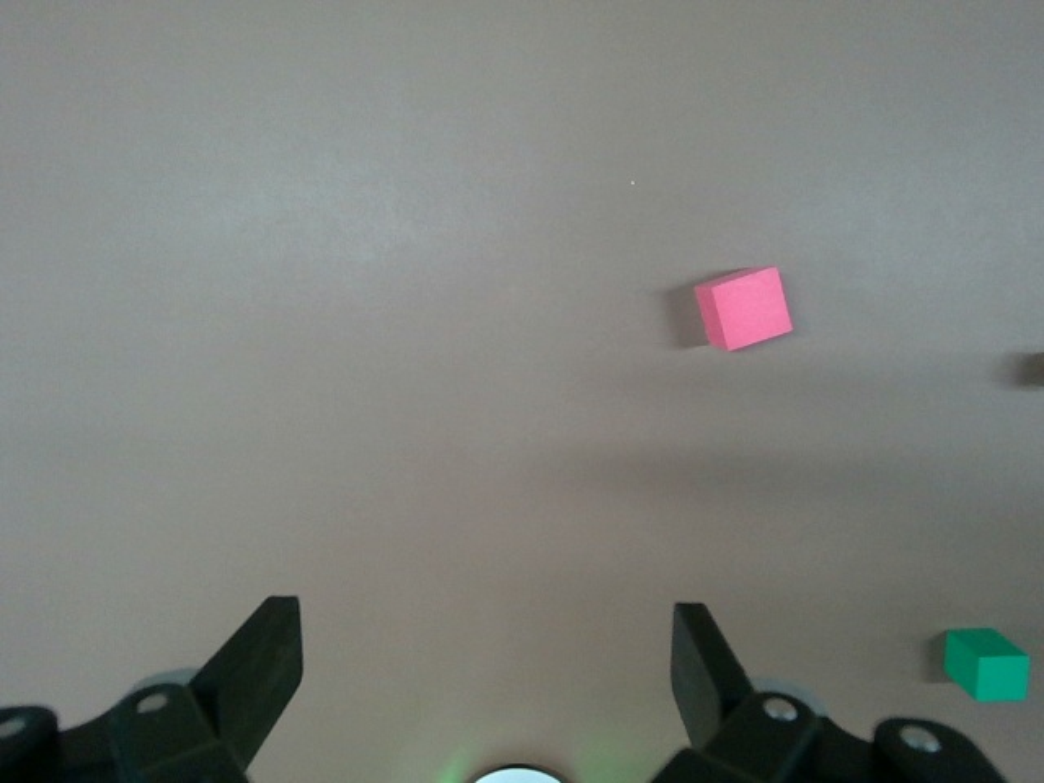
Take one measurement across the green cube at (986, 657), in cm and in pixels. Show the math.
Real size ~ 7.2 cm
Edges: (986, 628), (986, 702)
Apparent size = 702 - 628 = 74 px
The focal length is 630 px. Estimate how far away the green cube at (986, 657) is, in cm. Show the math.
Distance from the camera = focal length * real size / apparent size = 630 * 7.2 / 74 = 61.3 cm
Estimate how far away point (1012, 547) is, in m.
0.650
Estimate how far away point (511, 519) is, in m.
0.653
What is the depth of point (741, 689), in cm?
11.4
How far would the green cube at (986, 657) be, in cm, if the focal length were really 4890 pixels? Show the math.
Distance from the camera = focal length * real size / apparent size = 4890 * 7.2 / 74 = 475.8 cm
